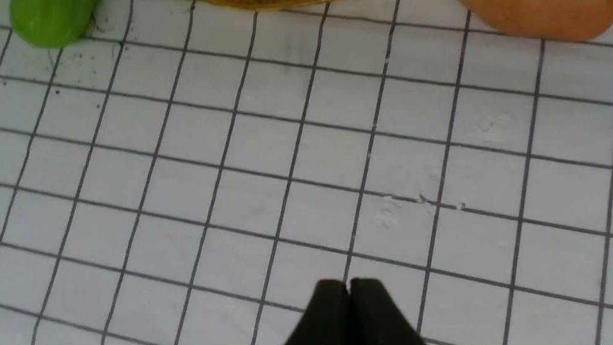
Depth reading at the spot at pixel (97, 314), in cm? No need to be exact.
37
Depth reading at the spot at pixel (82, 35), in cm? No need to be exact.
43
Depth reading at the spot at pixel (403, 168), in cm? No need to be exact.
35
Depth reading at the spot at pixel (89, 113), in cm? No need to be exact.
41
Depth reading at the spot at pixel (272, 119), in cm? No need to be exact.
38
Depth reading at the spot at pixel (33, 92), in cm? No need to be exact.
43
Can you tell how far the spot at pixel (548, 19) is from the camera, in cm? No need to be exact.
32
If I drew a straight line from the spot at pixel (82, 35) to the spot at pixel (89, 113), how long would it be, in cm? No need to be exact.
6
